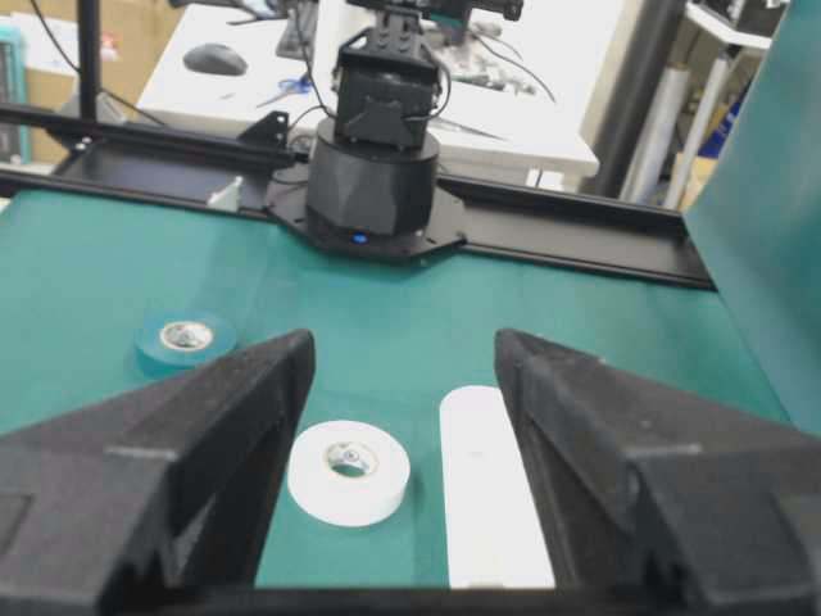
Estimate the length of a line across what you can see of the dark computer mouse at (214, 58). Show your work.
Real size ≈ 9.8 cm
Opposite edges: (184, 55), (246, 63)
Apparent size = √((246 − 184)² + (63 − 55)²) = 63 px
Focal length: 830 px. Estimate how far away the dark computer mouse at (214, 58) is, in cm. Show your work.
Depth = focal length × real size ÷ apparent size = 830 × 9.8 ÷ 63 = 129.1 cm
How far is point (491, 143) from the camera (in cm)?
127.4
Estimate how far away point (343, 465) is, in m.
0.547
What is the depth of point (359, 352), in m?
0.665
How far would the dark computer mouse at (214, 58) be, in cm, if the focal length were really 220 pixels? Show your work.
Depth = focal length × real size ÷ apparent size = 220 × 9.8 ÷ 63 = 34.2 cm
